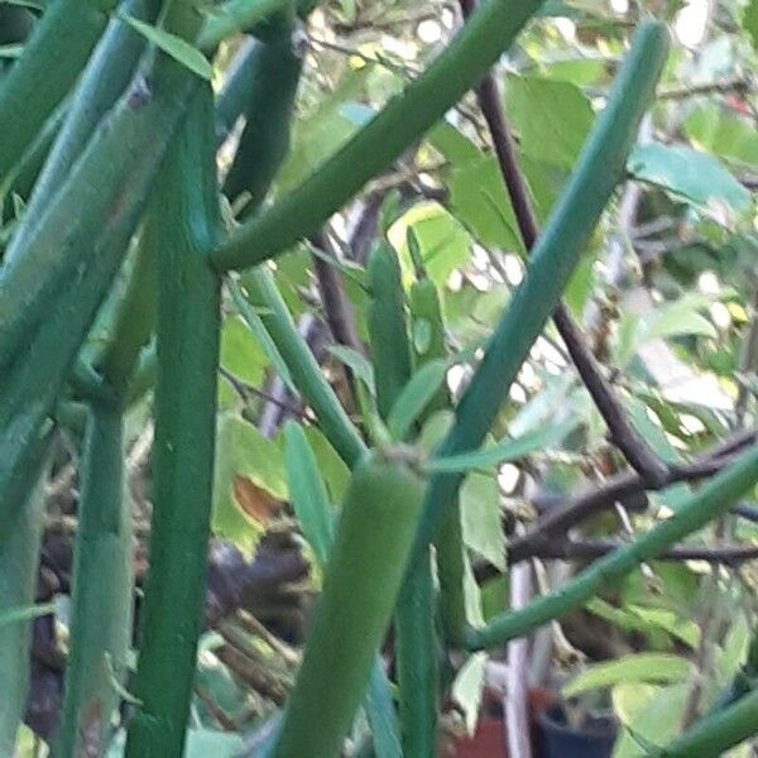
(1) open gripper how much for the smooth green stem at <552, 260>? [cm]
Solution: 0.9 cm
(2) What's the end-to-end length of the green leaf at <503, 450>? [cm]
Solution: 2.6 cm
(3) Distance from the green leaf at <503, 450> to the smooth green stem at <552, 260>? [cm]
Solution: 9.5 cm
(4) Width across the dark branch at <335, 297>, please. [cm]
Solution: 0.7 cm
